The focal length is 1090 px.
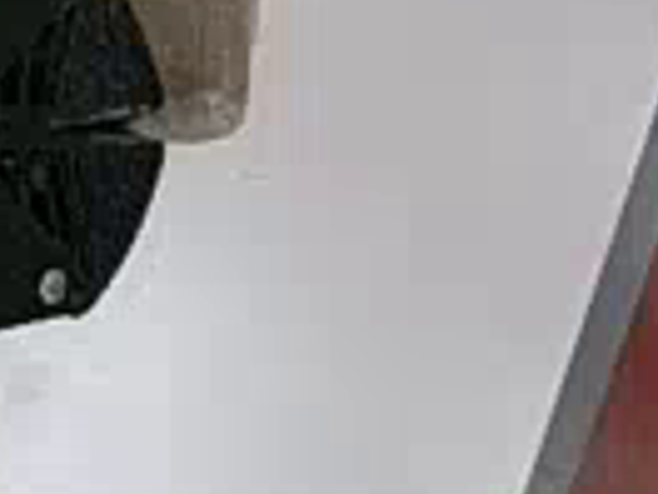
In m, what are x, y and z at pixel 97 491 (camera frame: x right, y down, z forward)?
(-0.078, 0.084, 0.413)

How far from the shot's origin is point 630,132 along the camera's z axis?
603 millimetres

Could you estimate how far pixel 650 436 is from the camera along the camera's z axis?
97.64 inches

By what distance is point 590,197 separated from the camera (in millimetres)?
590

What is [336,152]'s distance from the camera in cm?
45.1

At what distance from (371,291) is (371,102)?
0.085 m

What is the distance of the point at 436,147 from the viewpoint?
492 millimetres

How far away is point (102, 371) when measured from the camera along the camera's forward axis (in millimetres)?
400

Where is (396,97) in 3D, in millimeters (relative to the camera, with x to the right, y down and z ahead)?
(30, -65, 466)

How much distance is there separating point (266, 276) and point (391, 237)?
0.070m

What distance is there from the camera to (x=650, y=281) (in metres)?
2.306

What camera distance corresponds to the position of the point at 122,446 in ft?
1.359

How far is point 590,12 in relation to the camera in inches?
21.65

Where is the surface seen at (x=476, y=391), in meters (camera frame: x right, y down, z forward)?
(0.076, 0.073, 0.557)
